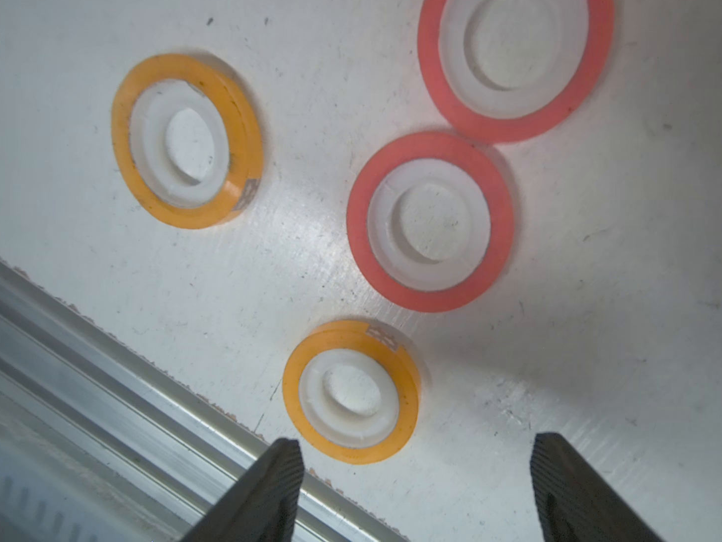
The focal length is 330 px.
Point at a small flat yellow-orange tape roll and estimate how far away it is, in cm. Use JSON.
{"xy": [350, 392], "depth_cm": 13.2}
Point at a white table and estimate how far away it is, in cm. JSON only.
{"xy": [668, 255], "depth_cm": 10.3}
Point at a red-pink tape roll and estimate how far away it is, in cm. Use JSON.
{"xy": [430, 221], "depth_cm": 11.1}
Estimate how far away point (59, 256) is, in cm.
14.3
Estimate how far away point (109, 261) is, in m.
0.139
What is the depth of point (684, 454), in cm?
11.5
